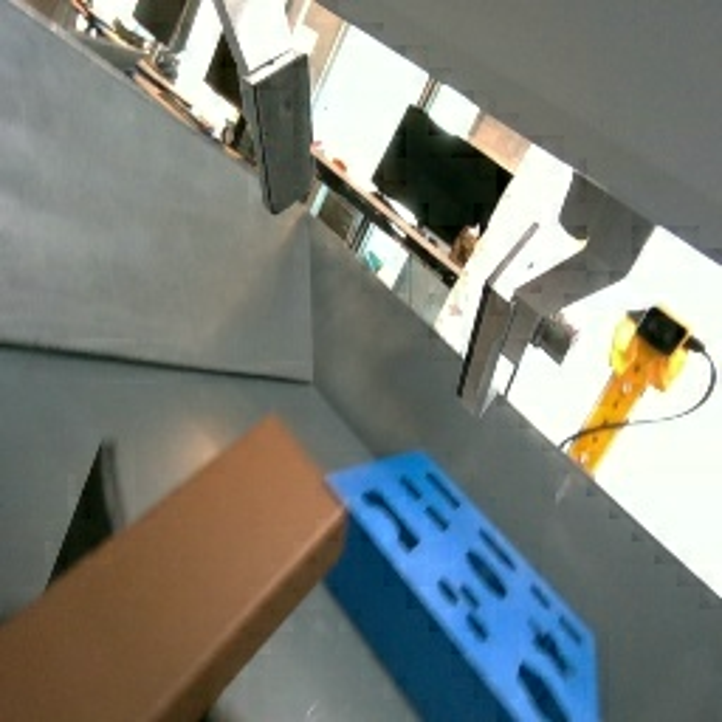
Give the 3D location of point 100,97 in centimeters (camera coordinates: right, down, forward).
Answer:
(-22.7, -17.8, 39.1)

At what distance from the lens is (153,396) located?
14.64 inches

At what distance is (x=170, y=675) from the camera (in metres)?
0.12

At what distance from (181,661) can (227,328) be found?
15.14 inches

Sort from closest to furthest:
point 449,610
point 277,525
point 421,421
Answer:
point 277,525 < point 449,610 < point 421,421

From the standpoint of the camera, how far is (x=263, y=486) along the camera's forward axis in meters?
0.16

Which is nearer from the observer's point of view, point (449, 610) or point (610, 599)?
point (449, 610)

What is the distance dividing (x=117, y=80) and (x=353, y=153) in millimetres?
3613

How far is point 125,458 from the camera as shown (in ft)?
0.98

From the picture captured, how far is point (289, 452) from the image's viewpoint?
173 millimetres

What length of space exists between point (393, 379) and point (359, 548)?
285 mm

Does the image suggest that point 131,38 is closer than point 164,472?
No

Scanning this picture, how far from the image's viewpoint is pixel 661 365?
50.9 cm

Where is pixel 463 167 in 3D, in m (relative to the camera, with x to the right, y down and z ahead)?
(0.801, -1.042, 3.155)

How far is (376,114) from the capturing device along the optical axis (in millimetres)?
3789

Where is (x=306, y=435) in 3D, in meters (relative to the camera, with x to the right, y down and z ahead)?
(-0.053, 0.064, 0.499)

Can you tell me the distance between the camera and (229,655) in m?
0.14

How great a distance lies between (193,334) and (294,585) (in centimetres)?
33.3

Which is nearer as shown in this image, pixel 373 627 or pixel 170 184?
pixel 373 627

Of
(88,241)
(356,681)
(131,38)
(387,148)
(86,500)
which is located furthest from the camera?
(131,38)

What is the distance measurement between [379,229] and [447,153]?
25.78 inches

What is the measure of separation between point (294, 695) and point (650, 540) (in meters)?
0.41

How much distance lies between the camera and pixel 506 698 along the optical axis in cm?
27.5
